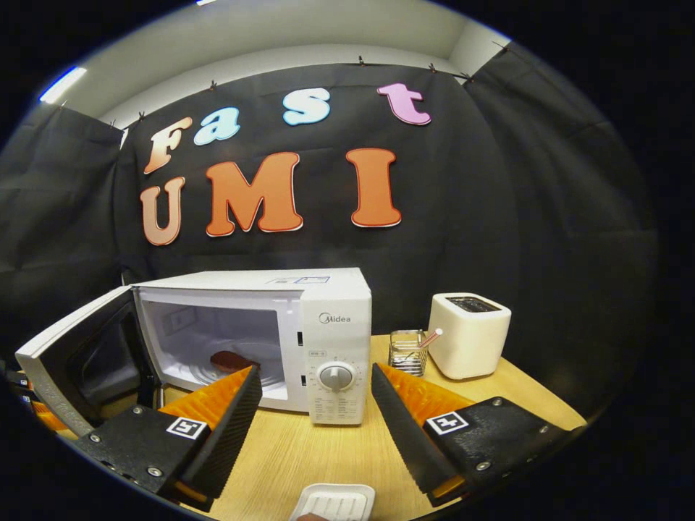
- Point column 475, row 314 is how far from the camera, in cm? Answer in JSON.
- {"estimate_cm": 34.5}
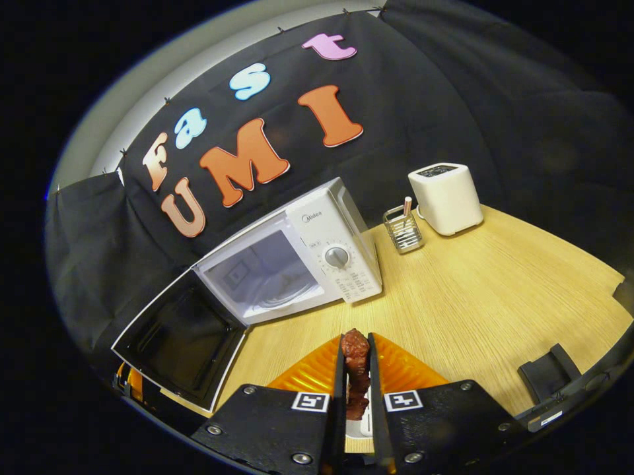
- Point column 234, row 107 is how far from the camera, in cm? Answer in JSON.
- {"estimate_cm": 65.4}
